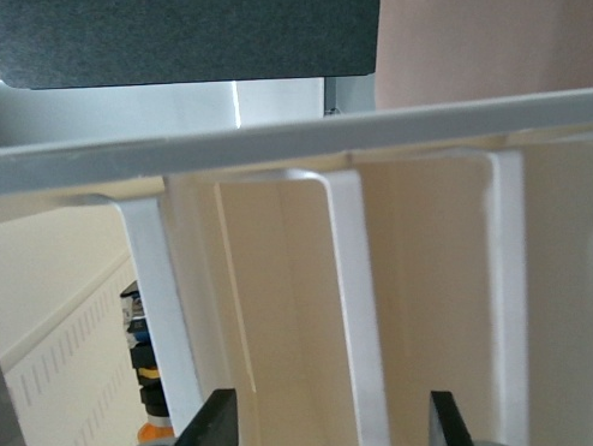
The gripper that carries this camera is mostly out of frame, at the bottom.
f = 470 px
Query: which direction should the robot hand go, and how much, to face the white drawer lip at (354, 354) straight on
(Unit: centimeters) Reply in plain English.
Result: 0.8 cm right and 2.4 cm up, roughly.
Query: how far forward along the gripper's axis is the white drawer lip at (354, 354) relative to the finger tips
(Unit: centimeters) Reply in plain English.
Result: Around 0.6 cm forward.
